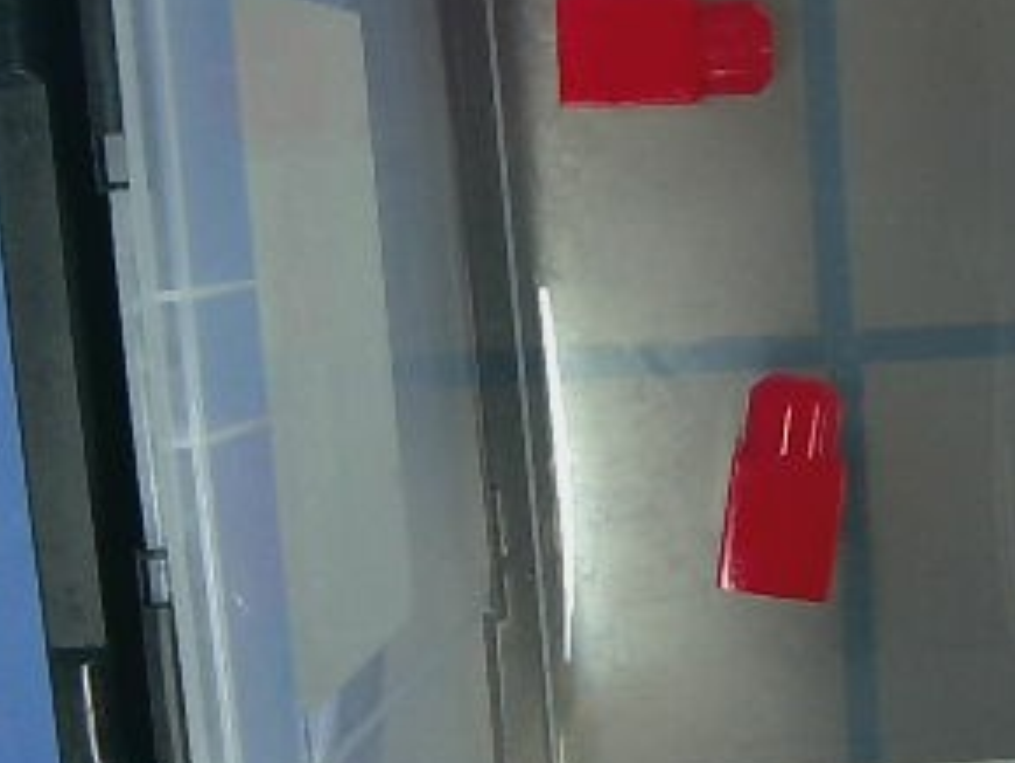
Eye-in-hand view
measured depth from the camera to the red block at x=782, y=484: 43.7 centimetres
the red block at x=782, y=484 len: 6.1 centimetres
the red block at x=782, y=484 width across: 3.3 centimetres
